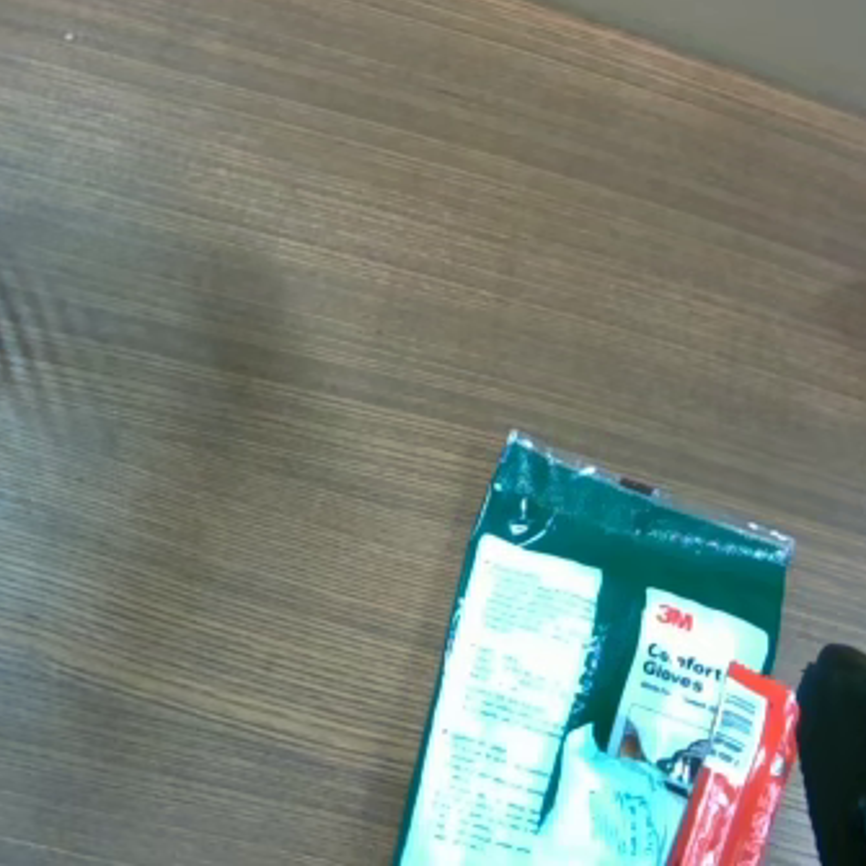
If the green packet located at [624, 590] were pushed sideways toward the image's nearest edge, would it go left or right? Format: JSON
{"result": "right"}
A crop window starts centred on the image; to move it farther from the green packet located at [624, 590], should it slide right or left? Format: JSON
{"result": "left"}
